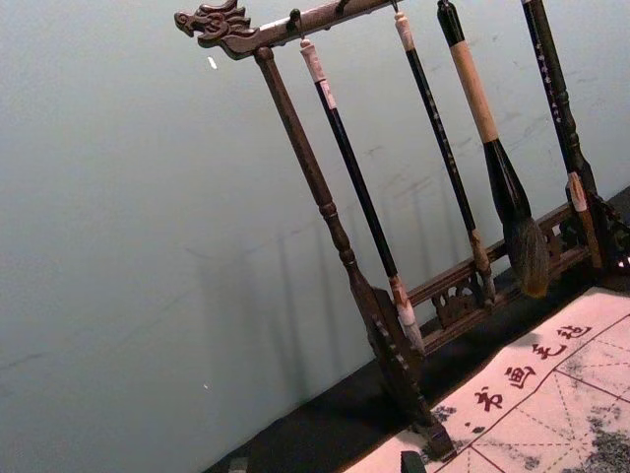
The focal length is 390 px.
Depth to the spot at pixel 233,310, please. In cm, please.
Roughly 34.8 centimeters.
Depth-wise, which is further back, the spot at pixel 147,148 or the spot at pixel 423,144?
The spot at pixel 423,144.
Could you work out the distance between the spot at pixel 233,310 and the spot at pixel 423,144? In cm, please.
Roughly 25.0 centimeters.
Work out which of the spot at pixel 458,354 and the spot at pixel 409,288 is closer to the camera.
The spot at pixel 458,354.
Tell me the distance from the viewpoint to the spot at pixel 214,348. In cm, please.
Roughly 34.4 centimeters.
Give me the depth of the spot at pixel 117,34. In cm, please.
Roughly 30.6 centimeters.
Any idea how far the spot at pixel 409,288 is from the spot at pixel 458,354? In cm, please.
Roughly 9.1 centimeters.
